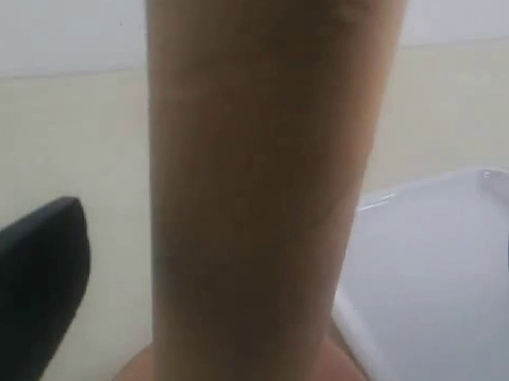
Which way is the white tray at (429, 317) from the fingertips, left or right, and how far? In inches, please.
2.8 inches to the right

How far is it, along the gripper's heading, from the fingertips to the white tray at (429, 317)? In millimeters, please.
Approx. 140 millimeters

